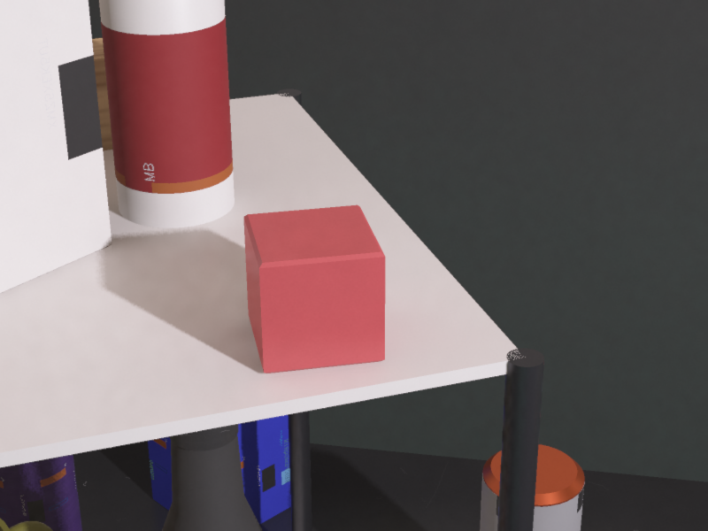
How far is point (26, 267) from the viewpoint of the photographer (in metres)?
0.48

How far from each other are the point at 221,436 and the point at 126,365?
129 mm

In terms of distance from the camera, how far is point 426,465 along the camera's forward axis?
0.92m

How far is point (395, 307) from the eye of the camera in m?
0.47

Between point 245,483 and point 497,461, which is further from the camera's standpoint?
point 245,483

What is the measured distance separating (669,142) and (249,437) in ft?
1.65

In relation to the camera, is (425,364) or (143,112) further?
(143,112)

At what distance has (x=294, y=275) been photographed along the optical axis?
1.345ft

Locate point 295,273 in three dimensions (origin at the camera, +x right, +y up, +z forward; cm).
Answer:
(-1.8, -0.2, 41.0)

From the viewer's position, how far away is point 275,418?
83.5cm

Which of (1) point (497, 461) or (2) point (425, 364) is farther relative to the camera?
(1) point (497, 461)

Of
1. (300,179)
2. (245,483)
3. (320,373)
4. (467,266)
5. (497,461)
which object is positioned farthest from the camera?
(467,266)

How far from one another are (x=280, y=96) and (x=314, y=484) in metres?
0.33

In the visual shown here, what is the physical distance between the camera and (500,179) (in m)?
1.17

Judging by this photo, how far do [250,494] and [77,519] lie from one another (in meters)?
0.11

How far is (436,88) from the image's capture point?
1145 mm

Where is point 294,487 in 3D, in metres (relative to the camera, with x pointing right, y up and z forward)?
(-0.036, -0.132, 0.780)

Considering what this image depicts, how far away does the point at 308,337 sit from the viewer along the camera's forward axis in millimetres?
421

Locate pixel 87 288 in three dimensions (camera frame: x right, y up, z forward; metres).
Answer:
(-0.098, -0.009, 0.479)

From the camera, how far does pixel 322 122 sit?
46.38 inches

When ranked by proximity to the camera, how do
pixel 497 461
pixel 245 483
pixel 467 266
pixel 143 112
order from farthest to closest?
pixel 467 266
pixel 245 483
pixel 497 461
pixel 143 112

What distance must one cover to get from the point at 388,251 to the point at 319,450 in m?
0.45

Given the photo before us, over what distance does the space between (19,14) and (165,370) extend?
0.435ft
